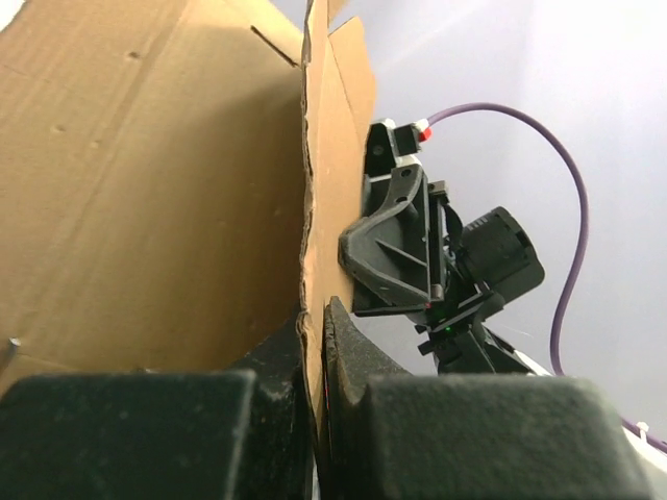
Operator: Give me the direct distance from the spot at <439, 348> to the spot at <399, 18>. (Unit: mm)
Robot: About 545 mm
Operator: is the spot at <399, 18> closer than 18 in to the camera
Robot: No
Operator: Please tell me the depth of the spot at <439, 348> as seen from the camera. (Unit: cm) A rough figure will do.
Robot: About 33 cm
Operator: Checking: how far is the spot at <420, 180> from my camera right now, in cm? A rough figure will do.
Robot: About 27 cm
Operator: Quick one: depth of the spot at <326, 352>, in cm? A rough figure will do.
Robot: About 9 cm
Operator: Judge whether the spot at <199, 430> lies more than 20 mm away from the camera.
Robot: Yes
